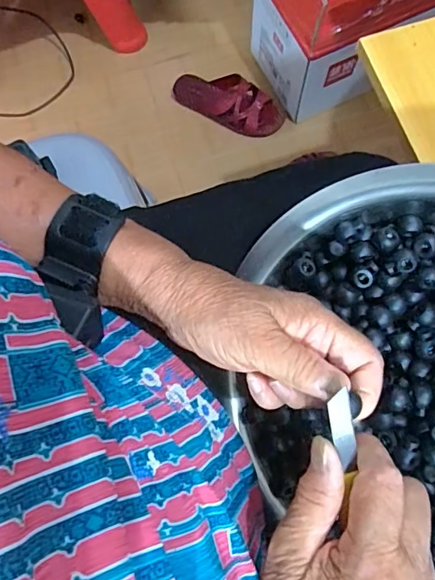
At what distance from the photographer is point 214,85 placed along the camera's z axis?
3.076ft

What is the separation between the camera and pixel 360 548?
22.4cm

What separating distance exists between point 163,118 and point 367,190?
0.722m

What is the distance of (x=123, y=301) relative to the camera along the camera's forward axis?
0.292m

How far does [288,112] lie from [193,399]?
0.779 metres

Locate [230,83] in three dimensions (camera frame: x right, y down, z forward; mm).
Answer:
(26, -417, 932)

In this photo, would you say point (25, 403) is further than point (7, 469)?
Yes

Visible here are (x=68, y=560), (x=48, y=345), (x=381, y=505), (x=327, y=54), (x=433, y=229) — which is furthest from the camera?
(x=327, y=54)

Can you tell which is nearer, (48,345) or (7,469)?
(7,469)

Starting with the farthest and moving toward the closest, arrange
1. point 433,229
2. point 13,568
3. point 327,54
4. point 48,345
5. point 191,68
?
point 191,68
point 327,54
point 433,229
point 48,345
point 13,568

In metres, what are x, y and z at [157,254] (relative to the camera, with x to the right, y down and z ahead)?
(-0.034, -0.021, 0.276)

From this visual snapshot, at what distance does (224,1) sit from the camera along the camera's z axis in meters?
1.068

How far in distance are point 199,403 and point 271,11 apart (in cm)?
79.3

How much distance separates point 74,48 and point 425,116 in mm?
847

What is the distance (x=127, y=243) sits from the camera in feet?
0.900

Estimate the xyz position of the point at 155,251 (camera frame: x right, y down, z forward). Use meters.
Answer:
(-0.036, -0.023, 0.277)

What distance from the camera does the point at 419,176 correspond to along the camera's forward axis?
307mm

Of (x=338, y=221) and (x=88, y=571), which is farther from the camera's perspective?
(x=338, y=221)

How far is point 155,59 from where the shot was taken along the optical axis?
989 millimetres

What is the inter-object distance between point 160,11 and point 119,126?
0.369 m

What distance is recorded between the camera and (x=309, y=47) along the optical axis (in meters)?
0.735

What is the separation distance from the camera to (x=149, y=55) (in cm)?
99.1

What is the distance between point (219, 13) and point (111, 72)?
0.314 metres
